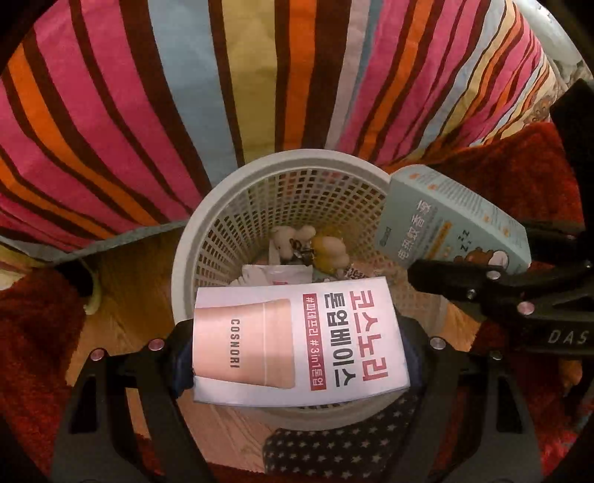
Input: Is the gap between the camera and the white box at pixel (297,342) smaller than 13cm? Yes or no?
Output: Yes
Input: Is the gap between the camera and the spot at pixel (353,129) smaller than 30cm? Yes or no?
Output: Yes
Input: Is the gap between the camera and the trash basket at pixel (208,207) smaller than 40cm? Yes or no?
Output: Yes
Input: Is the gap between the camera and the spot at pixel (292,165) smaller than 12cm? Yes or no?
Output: No
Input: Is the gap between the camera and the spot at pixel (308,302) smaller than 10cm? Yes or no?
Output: Yes
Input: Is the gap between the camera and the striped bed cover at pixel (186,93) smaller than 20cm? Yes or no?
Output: Yes
